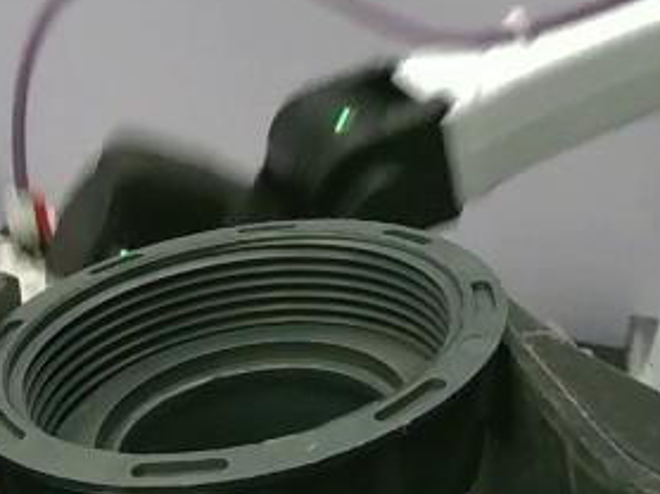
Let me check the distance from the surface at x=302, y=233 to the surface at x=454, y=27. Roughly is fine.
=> 73 cm.
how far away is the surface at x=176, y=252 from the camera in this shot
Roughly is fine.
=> 14 cm.
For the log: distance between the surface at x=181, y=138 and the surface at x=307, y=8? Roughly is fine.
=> 22 cm.
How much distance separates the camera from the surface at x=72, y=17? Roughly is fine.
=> 97 cm.
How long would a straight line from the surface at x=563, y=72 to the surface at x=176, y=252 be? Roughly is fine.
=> 31 cm.
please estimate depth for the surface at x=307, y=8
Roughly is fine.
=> 88 cm.
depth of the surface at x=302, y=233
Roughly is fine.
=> 15 cm.
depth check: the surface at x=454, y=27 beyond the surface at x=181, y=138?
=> Nope.
